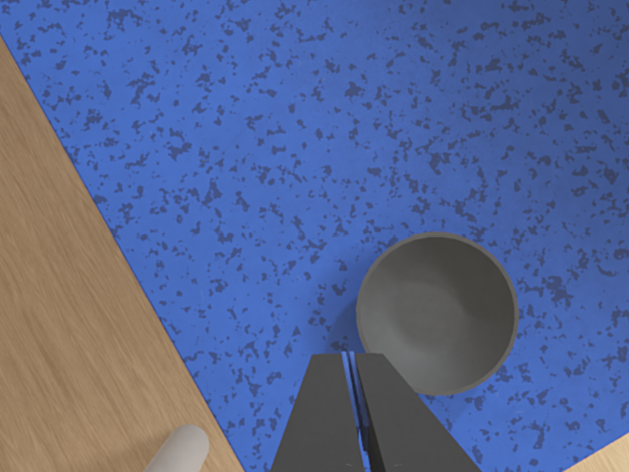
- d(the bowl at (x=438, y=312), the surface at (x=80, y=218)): 37.0 inches
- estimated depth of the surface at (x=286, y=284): 14.9 inches
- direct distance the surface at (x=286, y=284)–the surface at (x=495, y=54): 9.2 inches
